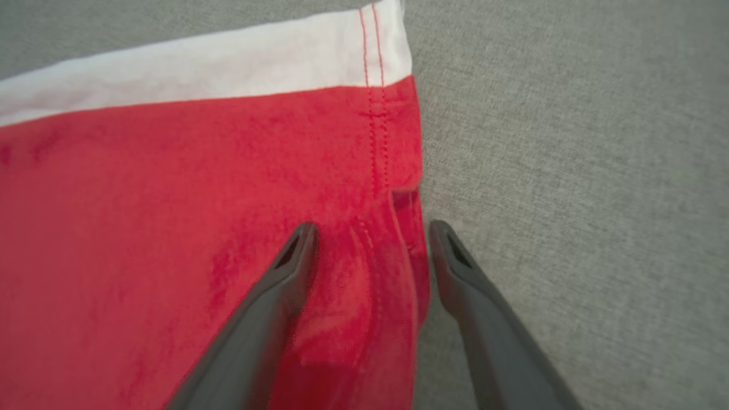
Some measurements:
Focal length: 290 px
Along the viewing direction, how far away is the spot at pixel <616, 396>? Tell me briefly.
Estimated at 8.2 centimetres.
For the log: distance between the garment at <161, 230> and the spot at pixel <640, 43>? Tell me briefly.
Around 21.0 centimetres, point to point.
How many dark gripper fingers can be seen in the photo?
Two
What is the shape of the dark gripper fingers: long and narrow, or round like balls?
Long and narrow
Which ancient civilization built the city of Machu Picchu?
The Inca
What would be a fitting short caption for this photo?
Gripper reaching for red fabric
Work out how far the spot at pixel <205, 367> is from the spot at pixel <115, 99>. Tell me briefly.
About 12.6 centimetres apart.
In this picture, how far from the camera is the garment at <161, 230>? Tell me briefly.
The depth is 10.6 centimetres.
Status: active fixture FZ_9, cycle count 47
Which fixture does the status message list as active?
FZ_9
